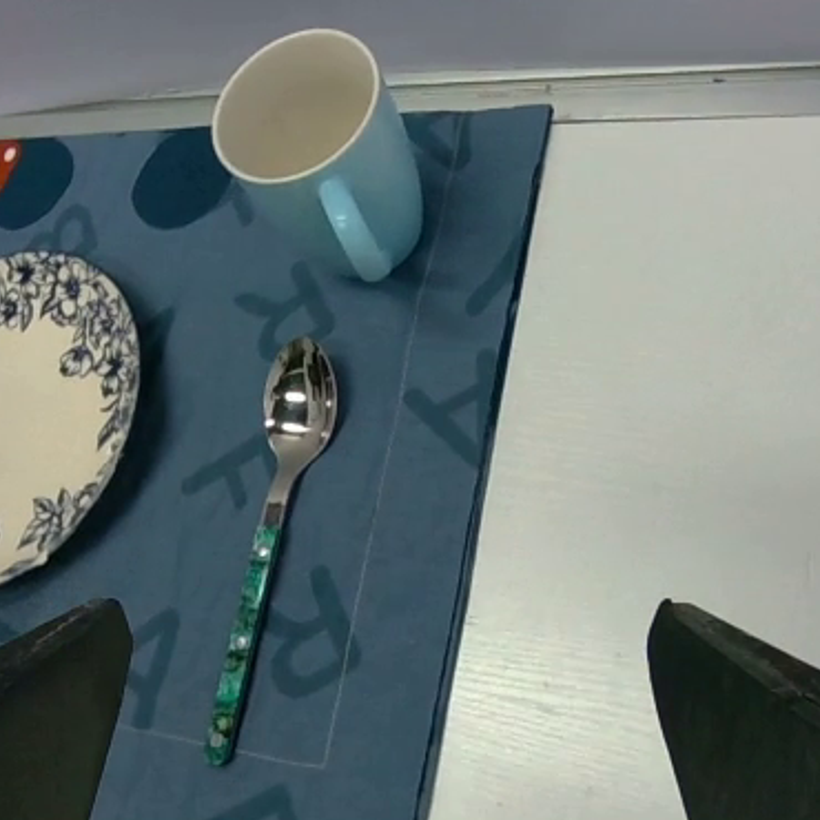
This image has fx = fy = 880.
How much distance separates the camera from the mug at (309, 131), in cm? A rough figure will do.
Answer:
42 centimeters
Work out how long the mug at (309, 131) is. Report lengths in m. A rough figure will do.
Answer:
0.12 meters
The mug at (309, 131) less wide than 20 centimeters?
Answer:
yes
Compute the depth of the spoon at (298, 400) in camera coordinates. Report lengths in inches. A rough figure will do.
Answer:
17 inches
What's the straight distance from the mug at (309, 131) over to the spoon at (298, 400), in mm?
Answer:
130 millimeters
